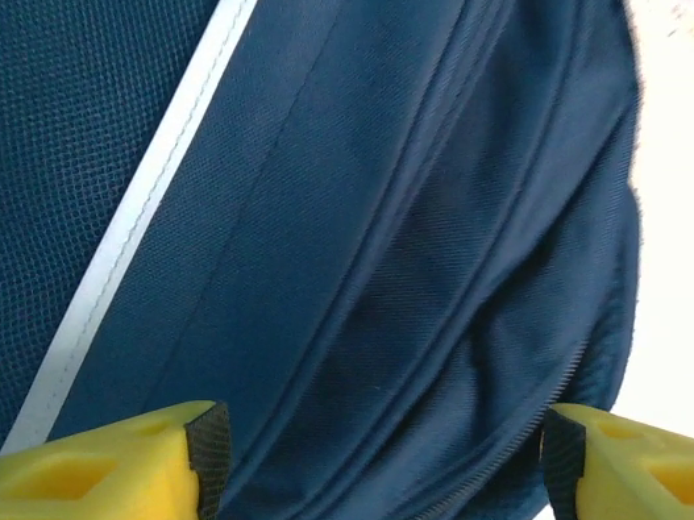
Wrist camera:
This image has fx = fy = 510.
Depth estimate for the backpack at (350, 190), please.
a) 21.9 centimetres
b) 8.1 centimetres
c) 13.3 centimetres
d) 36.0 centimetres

c

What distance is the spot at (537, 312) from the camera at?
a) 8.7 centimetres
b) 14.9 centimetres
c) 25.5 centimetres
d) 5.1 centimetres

b

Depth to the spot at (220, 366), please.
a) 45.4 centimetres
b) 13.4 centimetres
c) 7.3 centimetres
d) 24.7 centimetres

b

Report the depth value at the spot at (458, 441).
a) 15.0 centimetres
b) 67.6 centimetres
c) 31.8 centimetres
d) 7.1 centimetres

a

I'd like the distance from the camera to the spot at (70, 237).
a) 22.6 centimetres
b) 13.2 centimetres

b

